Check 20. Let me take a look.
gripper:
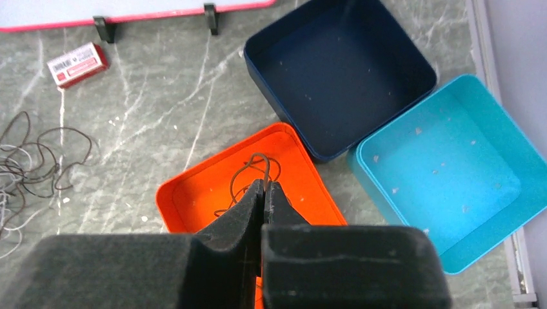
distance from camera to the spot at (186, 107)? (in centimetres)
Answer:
It's about 39.5 centimetres away.
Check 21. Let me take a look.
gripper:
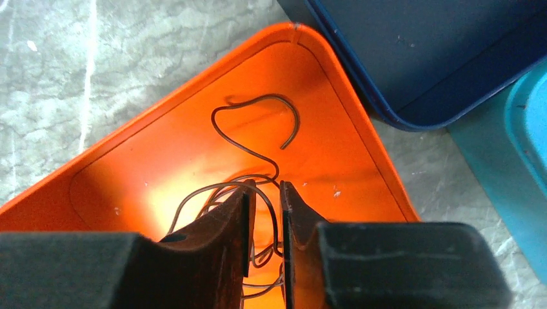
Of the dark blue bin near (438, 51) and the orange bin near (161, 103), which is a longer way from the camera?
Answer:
I'd go with the dark blue bin.
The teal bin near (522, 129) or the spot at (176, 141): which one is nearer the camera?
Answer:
The teal bin near (522, 129) is closer.
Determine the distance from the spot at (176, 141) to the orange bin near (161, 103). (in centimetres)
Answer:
The distance is about 6.1 centimetres.
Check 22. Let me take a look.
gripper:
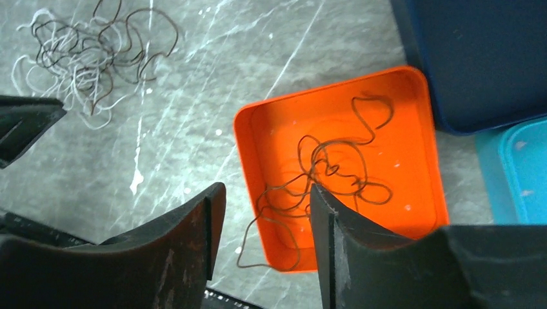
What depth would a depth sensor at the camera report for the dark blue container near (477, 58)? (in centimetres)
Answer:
About 27.0 centimetres.
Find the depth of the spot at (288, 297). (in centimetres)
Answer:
Depth: 36.8 centimetres.
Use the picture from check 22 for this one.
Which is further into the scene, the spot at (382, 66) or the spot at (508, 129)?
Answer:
The spot at (382, 66), I'd say.
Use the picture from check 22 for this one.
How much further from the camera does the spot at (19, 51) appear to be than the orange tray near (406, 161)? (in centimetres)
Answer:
11.0 centimetres more distance.
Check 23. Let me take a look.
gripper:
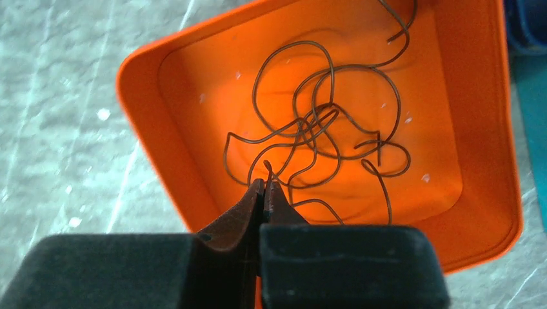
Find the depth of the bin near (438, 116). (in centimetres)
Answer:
The depth is 19.8 centimetres.
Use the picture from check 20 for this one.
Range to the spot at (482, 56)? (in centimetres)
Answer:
Close to 40.9 centimetres.
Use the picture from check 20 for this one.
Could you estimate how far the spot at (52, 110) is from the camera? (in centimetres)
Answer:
The depth is 39.5 centimetres.
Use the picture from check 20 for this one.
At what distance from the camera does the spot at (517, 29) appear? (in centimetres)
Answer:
Around 39.7 centimetres.
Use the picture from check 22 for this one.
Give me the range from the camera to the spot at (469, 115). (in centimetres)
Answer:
Somewhere near 28.0 centimetres.
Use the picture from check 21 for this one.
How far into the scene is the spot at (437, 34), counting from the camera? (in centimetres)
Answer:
That's 15.5 centimetres.
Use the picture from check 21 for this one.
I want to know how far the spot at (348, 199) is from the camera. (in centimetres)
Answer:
18.0 centimetres or so.
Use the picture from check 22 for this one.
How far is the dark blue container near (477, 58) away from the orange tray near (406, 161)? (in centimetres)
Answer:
About 12.0 centimetres, straight-line.
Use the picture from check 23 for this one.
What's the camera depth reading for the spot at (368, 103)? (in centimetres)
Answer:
It's about 19.4 centimetres away.
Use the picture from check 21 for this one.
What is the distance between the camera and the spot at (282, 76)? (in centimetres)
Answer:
I'd estimate 16.2 centimetres.
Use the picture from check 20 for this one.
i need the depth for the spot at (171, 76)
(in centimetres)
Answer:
I'd say 40.1 centimetres.
